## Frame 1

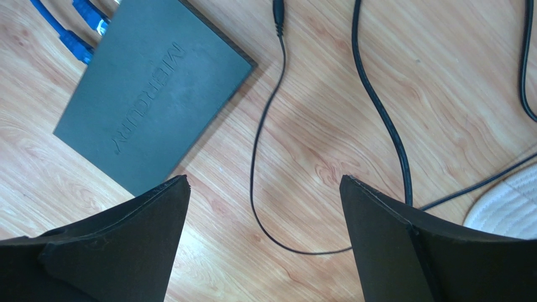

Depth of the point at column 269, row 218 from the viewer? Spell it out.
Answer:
Twenty-six centimetres.
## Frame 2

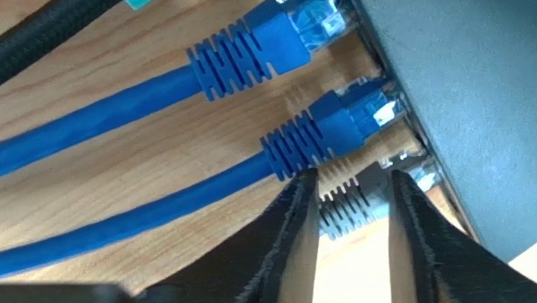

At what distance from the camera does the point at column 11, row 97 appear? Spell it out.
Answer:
Thirteen centimetres.
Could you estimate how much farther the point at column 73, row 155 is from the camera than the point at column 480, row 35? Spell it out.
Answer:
Two centimetres.
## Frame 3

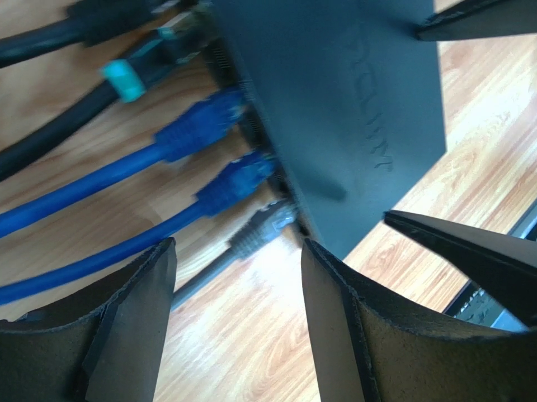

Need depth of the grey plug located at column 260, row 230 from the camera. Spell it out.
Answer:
Sixteen centimetres.
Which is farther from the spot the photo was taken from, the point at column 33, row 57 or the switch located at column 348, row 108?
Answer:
The switch located at column 348, row 108.
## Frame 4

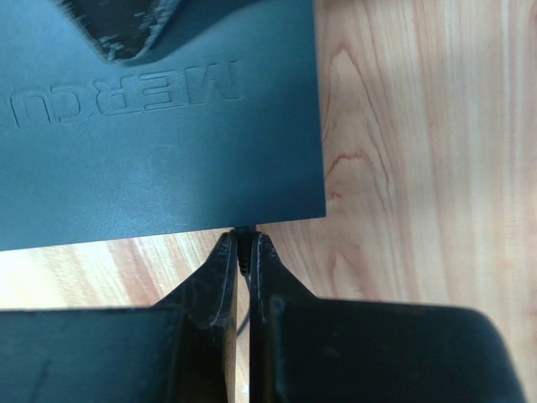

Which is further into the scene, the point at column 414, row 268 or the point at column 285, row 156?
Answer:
The point at column 414, row 268.
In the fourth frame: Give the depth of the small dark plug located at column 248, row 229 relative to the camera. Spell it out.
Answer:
Fourteen centimetres.
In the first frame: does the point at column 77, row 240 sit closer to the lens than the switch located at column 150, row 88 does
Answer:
Yes.
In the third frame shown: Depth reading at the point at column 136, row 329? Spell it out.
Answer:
Nine centimetres.
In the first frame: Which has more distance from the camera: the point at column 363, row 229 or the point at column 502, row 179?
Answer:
The point at column 502, row 179.
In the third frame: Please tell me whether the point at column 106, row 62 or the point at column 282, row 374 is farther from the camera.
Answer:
The point at column 282, row 374.
